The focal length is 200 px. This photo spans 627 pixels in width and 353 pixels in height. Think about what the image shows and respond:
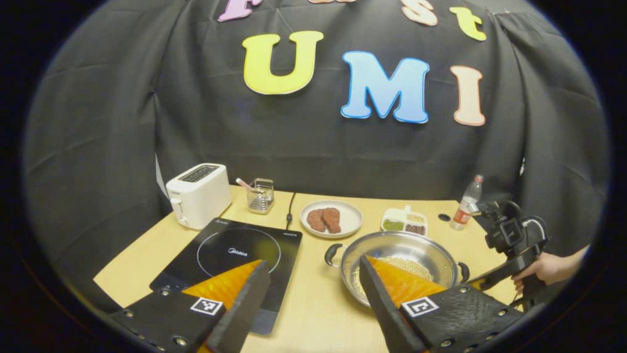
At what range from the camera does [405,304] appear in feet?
0.243

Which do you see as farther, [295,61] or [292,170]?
[292,170]

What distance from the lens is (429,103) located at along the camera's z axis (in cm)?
67.6

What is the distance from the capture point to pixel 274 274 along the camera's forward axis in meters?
0.373

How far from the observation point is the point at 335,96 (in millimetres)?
717

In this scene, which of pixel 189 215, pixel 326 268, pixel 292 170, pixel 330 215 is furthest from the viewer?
pixel 292 170

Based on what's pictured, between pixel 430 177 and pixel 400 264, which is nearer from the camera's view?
pixel 400 264

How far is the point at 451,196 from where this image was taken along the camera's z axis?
82.3 centimetres

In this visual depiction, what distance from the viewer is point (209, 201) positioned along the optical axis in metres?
0.577

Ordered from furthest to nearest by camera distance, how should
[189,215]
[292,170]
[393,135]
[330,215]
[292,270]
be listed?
1. [292,170]
2. [393,135]
3. [330,215]
4. [189,215]
5. [292,270]

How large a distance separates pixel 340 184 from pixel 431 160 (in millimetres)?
438

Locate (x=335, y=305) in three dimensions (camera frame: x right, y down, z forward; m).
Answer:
(0.045, 0.316, 0.339)

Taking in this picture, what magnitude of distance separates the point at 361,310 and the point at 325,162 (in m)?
0.651

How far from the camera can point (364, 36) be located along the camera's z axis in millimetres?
592

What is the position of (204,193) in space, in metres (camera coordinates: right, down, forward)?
(-0.338, 0.065, 0.544)

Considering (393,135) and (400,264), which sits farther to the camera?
(393,135)

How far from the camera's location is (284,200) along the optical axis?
0.788m

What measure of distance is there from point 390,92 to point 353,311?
0.826 meters

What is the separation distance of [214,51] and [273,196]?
0.796 metres

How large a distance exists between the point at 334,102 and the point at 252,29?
541mm

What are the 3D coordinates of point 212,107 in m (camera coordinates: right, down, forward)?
(-0.459, -0.348, 0.759)

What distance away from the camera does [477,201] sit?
52.7cm

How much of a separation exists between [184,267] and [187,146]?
73.9 cm
